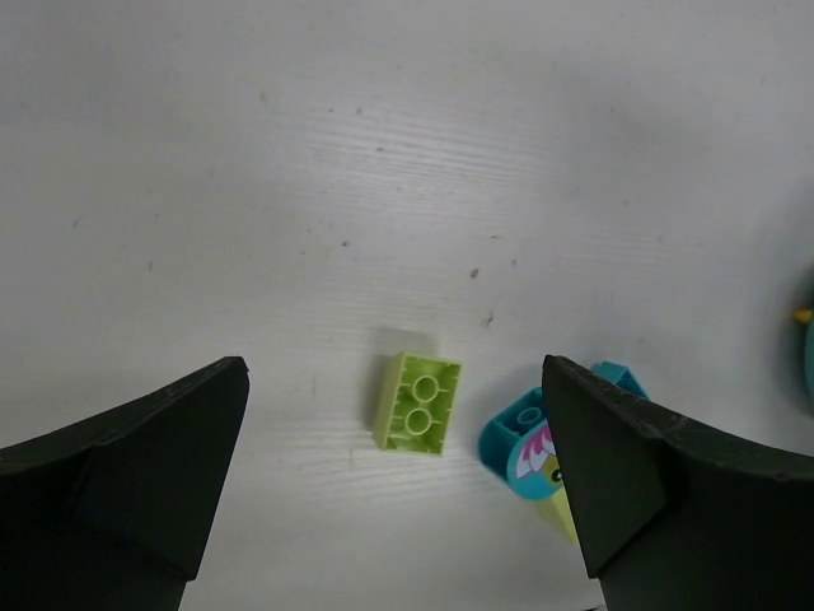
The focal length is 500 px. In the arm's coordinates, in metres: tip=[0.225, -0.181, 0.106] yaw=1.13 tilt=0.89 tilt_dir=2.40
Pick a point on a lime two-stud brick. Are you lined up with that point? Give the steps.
Lime two-stud brick: at (413, 414)
Spot straight below the gripper: (329, 336)
Offset right in the picture ≈ 0.038 m
Offset up in the picture ≈ -0.038 m
Picture right, in the arm's axes = (cos(yaw), sin(yaw)) = (cos(1.13), sin(1.13)) = (0.427, 0.904)
Picture up, in the arm's axes = (-sin(yaw), cos(yaw)) = (-0.904, 0.427)
Move = offset right × picture right + offset up × picture up = 0.038 × (0.427, 0.904) + (-0.038) × (-0.904, 0.427) = (0.051, 0.018) m
New position = tip + move = (0.225, -0.181) + (0.051, 0.018) = (0.276, -0.163) m
Length of the move = √(0.051² + 0.018²) = 0.054 m
Lined up (within 0.02 m)? 0.054 ≥ 0.02, so no
